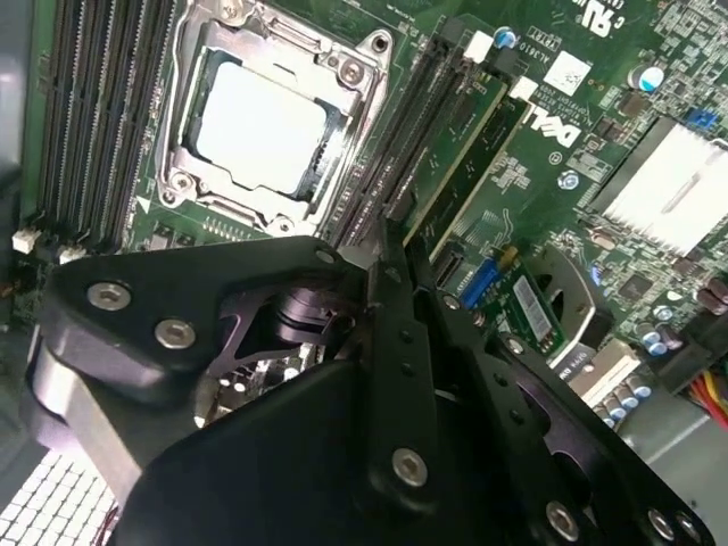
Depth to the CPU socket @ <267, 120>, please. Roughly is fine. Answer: 17 cm
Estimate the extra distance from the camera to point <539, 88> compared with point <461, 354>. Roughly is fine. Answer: 6 cm
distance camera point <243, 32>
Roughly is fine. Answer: 16 cm
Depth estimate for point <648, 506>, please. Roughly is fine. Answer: 8 cm
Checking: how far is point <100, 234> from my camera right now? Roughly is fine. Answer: 21 cm
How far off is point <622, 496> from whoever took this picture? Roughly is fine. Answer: 9 cm
